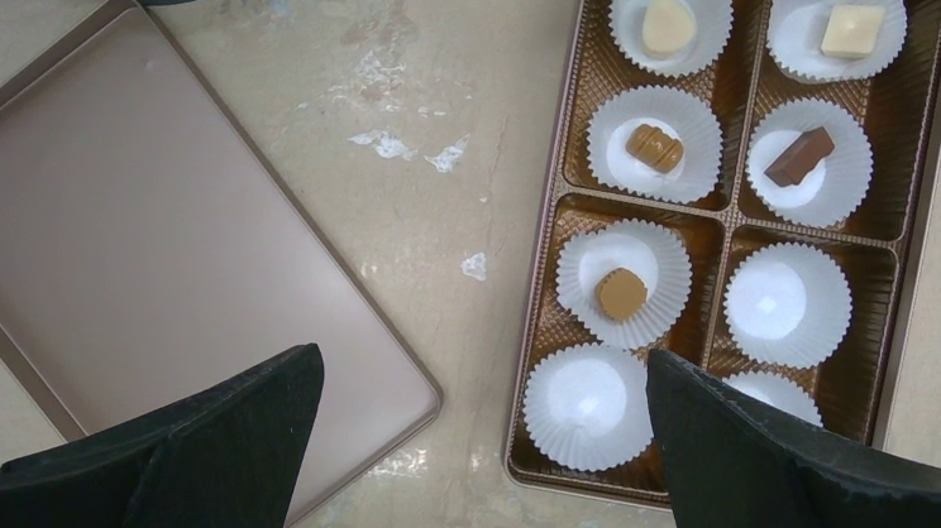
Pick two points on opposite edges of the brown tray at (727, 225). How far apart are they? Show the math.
Real size ≈ 20.2 cm
Edge pixels: (546, 190), (917, 253)
Size in pixels = √((917 − 546)² + (253 − 190)²) = 376 px
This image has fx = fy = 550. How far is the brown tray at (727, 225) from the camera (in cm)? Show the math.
Distance from the camera = focal length × real size ÷ size in pixels = 550 × 20.2 ÷ 376 = 29.5 cm
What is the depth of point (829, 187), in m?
0.322
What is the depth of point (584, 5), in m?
0.289
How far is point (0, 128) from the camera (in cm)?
34.1
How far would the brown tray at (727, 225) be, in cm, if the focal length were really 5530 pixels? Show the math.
Distance from the camera = focal length × real size ÷ size in pixels = 5530 × 20.2 ÷ 376 = 297.1 cm
